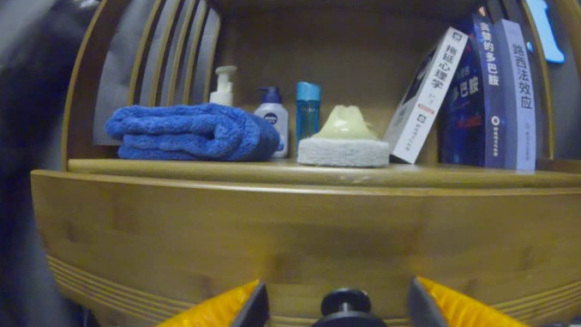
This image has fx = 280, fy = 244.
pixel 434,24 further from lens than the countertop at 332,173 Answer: Yes.
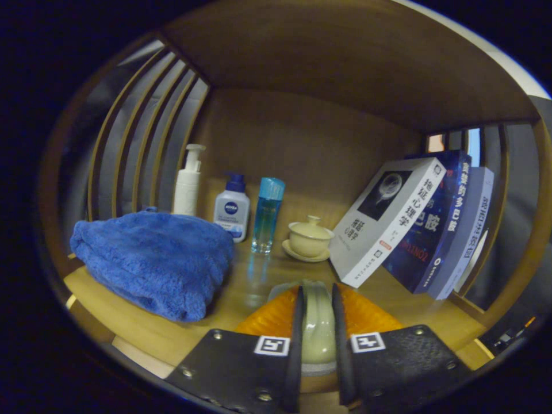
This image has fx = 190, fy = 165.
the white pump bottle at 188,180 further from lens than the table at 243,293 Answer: Yes.
